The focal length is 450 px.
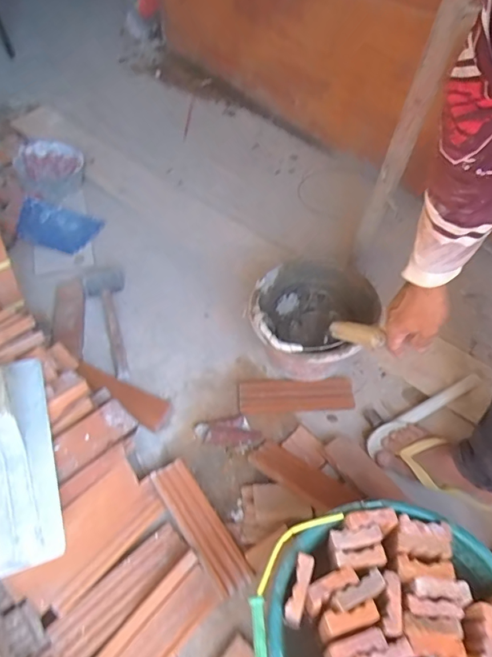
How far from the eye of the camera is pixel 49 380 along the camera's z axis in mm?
719

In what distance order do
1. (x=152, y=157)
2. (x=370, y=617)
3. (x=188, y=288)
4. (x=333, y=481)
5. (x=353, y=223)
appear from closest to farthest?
1. (x=370, y=617)
2. (x=333, y=481)
3. (x=188, y=288)
4. (x=353, y=223)
5. (x=152, y=157)

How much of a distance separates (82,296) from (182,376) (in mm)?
318

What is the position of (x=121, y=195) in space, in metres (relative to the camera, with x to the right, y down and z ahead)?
(-0.360, -0.381, 1.292)

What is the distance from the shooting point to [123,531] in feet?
2.38

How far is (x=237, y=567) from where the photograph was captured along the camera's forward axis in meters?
0.70

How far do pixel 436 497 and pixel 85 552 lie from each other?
24.09 inches

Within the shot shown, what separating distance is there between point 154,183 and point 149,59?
3.095 ft

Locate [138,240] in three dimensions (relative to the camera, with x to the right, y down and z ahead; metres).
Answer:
(-0.288, -0.233, 1.196)

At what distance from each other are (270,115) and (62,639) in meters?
1.61

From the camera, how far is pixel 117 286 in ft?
3.52

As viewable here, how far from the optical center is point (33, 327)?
2.597ft

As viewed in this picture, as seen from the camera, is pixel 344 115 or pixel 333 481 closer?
pixel 333 481

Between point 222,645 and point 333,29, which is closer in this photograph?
point 222,645

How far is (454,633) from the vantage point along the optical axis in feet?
1.65

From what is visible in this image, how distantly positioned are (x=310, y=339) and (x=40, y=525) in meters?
0.58

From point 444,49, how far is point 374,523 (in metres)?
0.72

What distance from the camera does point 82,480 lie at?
2.175 ft

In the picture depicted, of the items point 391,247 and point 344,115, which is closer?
point 391,247

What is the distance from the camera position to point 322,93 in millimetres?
1407

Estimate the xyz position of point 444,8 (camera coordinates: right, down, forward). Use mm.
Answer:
(295, -475, 698)

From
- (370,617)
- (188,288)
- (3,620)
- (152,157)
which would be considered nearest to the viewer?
(370,617)

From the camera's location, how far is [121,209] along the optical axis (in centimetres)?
126.3
